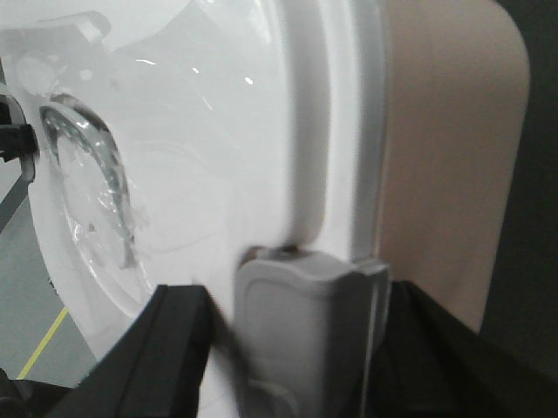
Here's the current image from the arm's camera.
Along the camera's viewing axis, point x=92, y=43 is 14cm out.
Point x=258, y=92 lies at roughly 8cm from the camera.
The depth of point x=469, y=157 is 10cm.
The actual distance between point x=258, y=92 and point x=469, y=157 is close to 5cm.
